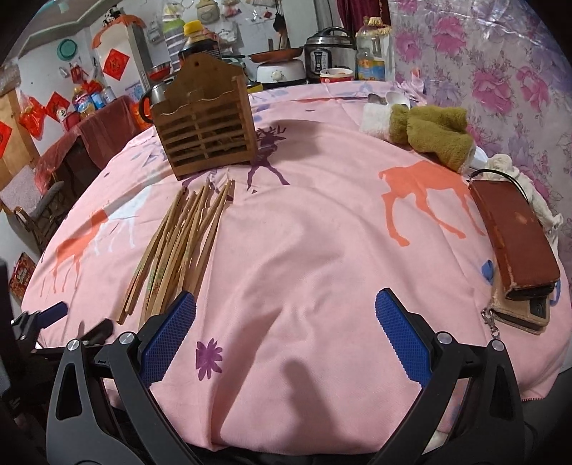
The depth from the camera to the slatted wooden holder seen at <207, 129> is 28 centimeters.
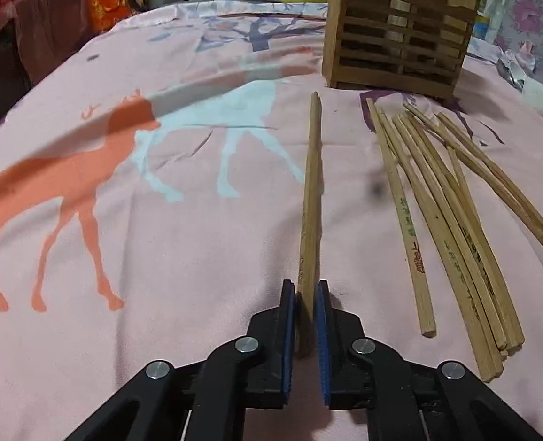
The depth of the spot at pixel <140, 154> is 19 centimeters.
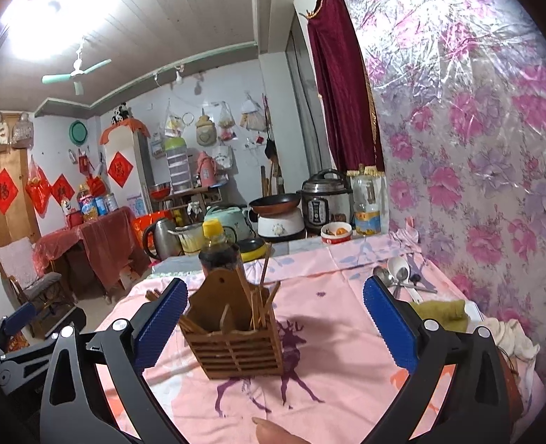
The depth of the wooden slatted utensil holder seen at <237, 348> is 30 centimeters.
